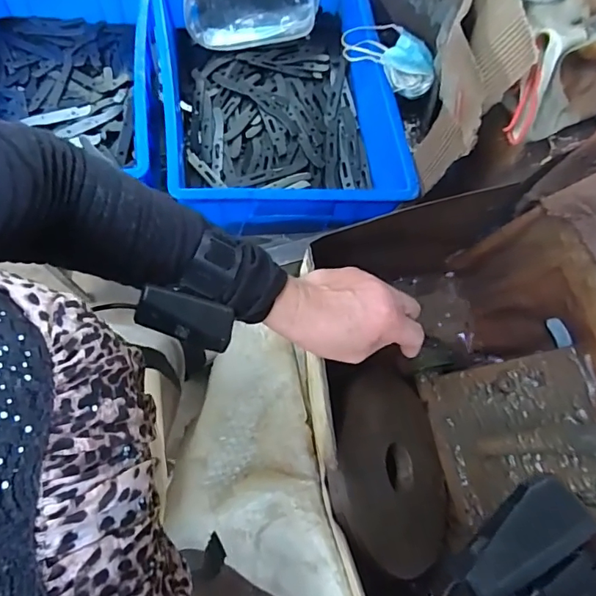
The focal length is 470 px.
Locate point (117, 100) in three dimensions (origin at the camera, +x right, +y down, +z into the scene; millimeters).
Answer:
(-278, -301, 675)

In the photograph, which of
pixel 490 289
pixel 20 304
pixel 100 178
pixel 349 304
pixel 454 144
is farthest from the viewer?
pixel 490 289

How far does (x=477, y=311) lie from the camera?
2.130 ft

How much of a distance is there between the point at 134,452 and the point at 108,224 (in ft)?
0.49

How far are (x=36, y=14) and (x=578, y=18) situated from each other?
754 mm

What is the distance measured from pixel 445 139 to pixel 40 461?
0.51 m

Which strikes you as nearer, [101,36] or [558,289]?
[558,289]

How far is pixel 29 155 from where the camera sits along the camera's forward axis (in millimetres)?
260

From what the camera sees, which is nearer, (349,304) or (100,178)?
(100,178)

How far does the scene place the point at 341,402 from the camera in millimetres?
480

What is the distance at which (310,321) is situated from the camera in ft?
1.27

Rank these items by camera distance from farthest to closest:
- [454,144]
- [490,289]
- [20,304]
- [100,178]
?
[490,289], [454,144], [100,178], [20,304]

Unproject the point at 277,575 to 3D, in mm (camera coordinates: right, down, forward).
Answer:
(-31, 334, 591)

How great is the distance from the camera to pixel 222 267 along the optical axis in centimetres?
34.9

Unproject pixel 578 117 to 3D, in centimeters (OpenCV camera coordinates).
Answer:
(24.9, -16.6, 45.8)

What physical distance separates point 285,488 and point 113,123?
0.54m

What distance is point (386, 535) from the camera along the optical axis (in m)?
0.48

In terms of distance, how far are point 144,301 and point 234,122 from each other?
1.481 feet

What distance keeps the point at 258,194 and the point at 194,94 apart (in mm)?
252

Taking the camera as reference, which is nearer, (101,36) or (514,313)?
(514,313)

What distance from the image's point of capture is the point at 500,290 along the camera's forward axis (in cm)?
57.4

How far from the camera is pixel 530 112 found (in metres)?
0.45

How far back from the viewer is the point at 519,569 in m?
0.24
